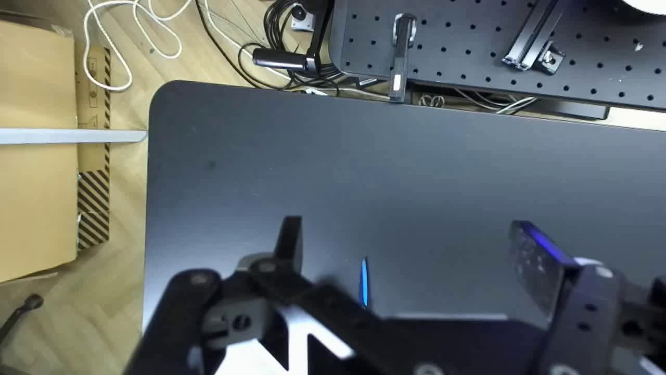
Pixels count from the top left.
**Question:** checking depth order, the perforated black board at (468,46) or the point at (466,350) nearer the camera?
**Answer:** point at (466,350)

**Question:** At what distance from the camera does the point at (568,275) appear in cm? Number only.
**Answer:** 12.1

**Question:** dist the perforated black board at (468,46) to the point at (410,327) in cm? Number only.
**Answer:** 50.3

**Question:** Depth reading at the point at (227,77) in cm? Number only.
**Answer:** 149.8

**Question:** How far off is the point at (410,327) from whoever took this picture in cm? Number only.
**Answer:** 8.9

